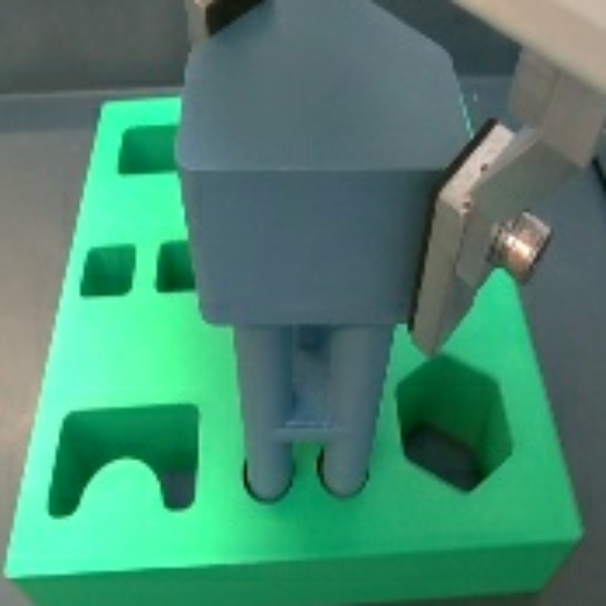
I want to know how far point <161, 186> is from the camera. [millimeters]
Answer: about 320 millimeters
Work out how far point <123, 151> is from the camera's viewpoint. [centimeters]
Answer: about 34.3 centimeters
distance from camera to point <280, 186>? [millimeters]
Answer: about 130 millimeters
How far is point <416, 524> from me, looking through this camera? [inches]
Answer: about 8.7 inches
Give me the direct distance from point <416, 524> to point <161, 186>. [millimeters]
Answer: about 202 millimeters
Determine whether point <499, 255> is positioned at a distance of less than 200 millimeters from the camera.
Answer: yes
